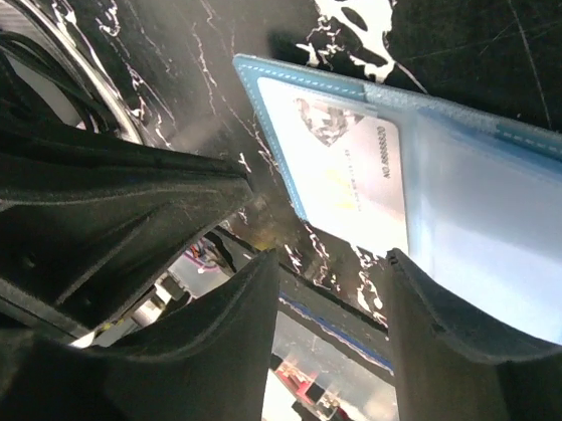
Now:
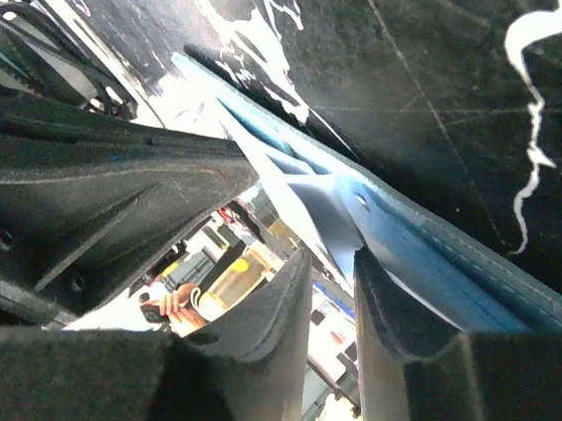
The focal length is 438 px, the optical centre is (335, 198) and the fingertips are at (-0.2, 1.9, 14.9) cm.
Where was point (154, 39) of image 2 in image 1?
[214, 41]
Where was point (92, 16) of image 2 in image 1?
[120, 34]
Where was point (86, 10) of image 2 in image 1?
[115, 28]
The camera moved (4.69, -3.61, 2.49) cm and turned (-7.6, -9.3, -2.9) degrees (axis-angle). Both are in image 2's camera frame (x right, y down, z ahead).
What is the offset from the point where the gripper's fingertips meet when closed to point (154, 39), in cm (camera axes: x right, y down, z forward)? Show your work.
Same point in image 1: (214, 41)
Lens distortion: small
Corrected for the turn = (214, 41) rotated by (7.6, 9.3, 2.9) degrees = (293, -27)
Shift in x = 293 - 154 = 139 px
Pixels from centre = 293 - 335 = -42 px
Depth = (focal length × move right - pixels from centre × move ahead) / shift = (438 × 4.69 - (-42) × 2.49) / 139 = (2054.22 - (-104.58)) / 139 = 2158.8 / 139 = 15.5 cm
Right of the camera = (x - centre x) × depth / focal length = (154 - 335) × 15.5 / 438 = -6.4 cm
Down from the camera = (y - centre y) × depth / focal length = (39 - 198) × 15.5 / 438 = -5.6 cm
From the fingertips = (right, down, depth) - fingertips = (-6.4, -5.6, 15.5) - (-0.2, 1.9, 14.9) = (-6.2, -7.5, 0.6) cm
Between the fingers? no
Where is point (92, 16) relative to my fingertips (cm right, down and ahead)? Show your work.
Same point in image 1: (120, 34)
Lens distortion: small
Corrected for the turn = (120, 34) rotated by (7.6, 9.3, 2.9) degrees = (202, -32)
Shift in x = 202 - 92 = 110 px
Pixels from centre = 202 - 335 = -133 px
Depth = (focal length × move right - pixels from centre × move ahead) / shift = (438 × 4.69 - (-133) × 2.49) / 110 = (2054.22 - (-331.17)) / 110 = 2385.39 / 110 = 21.7 cm
Right of the camera ≈ -12.2 cm
Down from the camera ≈ -9.1 cm
From the fingertips = (right, down, depth) - fingertips = (-12.2, -9.1, 21.7) - (-0.2, 1.9, 14.9) = (-12.0, -11.0, 6.8) cm
Between the fingers? no
